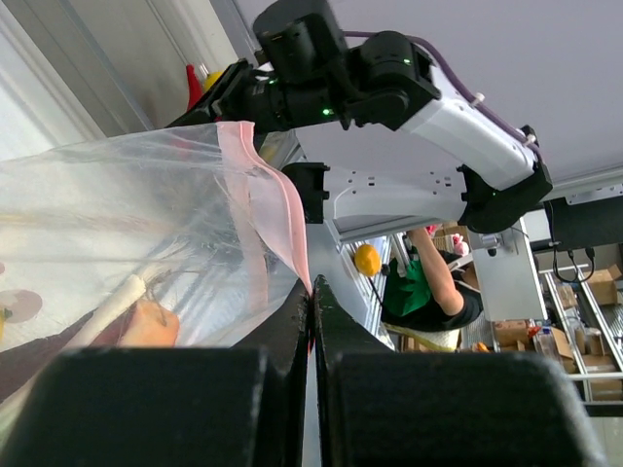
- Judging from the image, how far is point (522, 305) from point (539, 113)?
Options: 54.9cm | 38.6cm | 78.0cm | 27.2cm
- 54.9cm
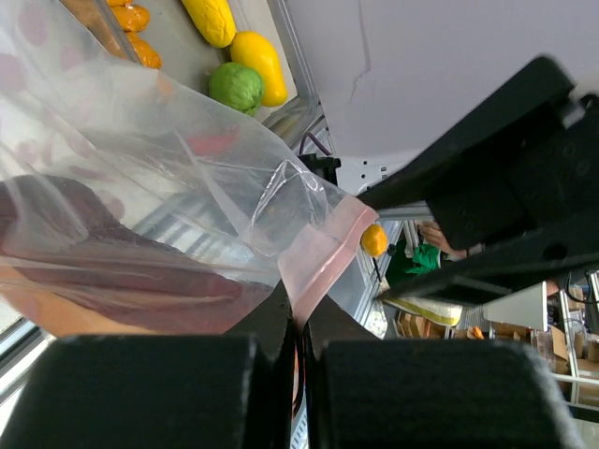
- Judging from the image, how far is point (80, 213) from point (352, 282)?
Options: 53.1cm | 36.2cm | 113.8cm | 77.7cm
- 77.7cm
